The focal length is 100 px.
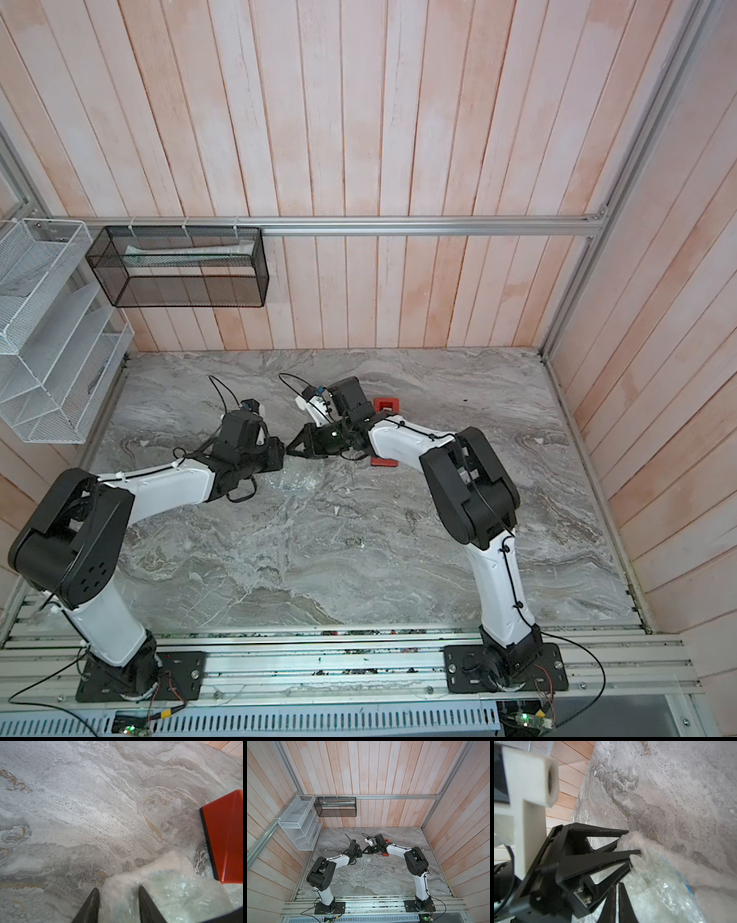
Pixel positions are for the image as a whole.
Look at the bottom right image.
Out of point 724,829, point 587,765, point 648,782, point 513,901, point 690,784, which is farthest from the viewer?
point 587,765

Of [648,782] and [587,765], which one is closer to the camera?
[648,782]

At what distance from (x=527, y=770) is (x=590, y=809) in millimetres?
301

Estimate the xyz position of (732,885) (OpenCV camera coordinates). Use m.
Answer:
(0.109, 0.047, 0.093)

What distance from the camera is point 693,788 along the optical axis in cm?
12.8

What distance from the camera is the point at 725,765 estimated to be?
0.351ft

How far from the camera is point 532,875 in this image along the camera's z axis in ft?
0.294

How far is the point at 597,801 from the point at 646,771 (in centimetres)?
17.9

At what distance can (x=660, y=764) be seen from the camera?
0.169 meters

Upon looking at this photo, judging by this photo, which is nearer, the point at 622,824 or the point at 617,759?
the point at 622,824

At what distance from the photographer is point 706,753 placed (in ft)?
0.397

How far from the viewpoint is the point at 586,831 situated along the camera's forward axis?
0.439 ft

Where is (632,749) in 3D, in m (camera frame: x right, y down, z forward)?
(0.038, -0.175, 0.228)

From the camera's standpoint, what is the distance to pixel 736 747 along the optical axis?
0.102 metres

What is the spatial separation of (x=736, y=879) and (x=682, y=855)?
46 millimetres

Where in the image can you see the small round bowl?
(687, 885)

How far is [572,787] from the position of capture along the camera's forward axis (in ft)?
1.678
